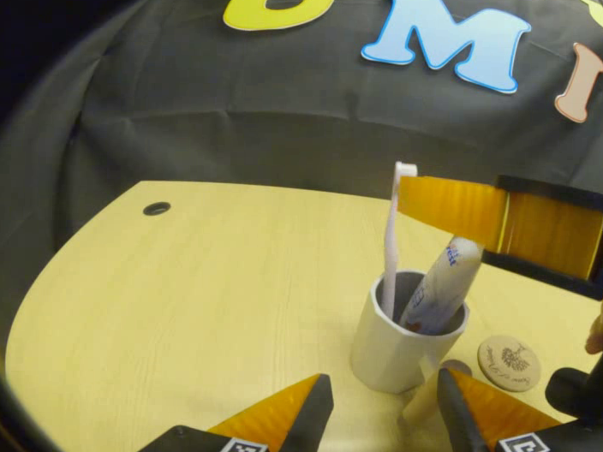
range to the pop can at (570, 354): Not visible.
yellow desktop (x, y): (176, 305)
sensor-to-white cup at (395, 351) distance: 17 centimetres.
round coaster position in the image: (508, 362)
